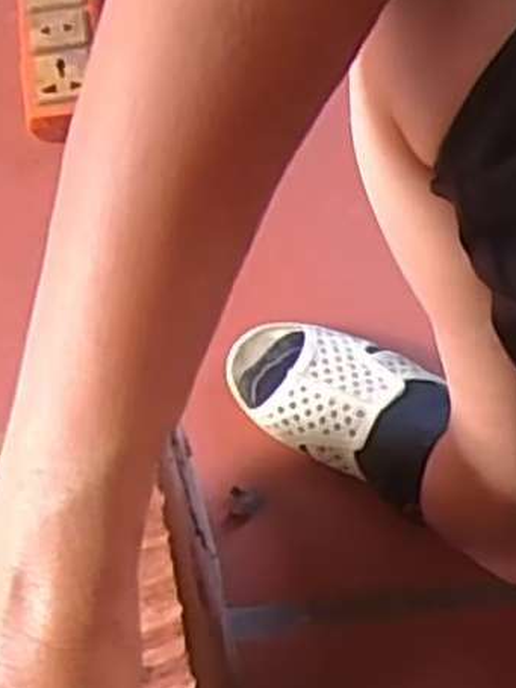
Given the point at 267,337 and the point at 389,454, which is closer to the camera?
the point at 389,454

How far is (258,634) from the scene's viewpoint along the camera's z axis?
59.7 cm

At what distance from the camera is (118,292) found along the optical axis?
0.784 ft

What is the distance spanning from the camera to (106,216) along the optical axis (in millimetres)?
236

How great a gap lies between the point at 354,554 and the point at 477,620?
0.092 meters

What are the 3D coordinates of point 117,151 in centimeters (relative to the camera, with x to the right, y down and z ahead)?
(-3.4, -4.7, 23.1)

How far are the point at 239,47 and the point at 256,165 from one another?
0.032m

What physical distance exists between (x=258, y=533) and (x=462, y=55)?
41.1 centimetres

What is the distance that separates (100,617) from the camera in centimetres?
25.1

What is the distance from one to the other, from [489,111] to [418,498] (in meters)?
0.329

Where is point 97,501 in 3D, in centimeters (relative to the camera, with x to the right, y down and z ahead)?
(-3.9, 3.8, 24.5)

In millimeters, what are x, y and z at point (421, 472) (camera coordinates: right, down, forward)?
(95, 74, 550)

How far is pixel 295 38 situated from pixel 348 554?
0.459 meters

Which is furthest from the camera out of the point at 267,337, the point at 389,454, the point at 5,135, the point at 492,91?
the point at 5,135

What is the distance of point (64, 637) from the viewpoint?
24.7 centimetres

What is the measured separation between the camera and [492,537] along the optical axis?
0.540m

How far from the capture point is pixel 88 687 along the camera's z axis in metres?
0.251

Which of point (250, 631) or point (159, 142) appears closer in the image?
point (159, 142)

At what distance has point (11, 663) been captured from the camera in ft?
0.819

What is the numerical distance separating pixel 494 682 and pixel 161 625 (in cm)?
27.2

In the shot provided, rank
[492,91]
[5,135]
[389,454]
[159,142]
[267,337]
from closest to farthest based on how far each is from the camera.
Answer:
[159,142]
[492,91]
[389,454]
[267,337]
[5,135]

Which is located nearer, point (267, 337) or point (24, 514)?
point (24, 514)

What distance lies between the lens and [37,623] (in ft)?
0.811
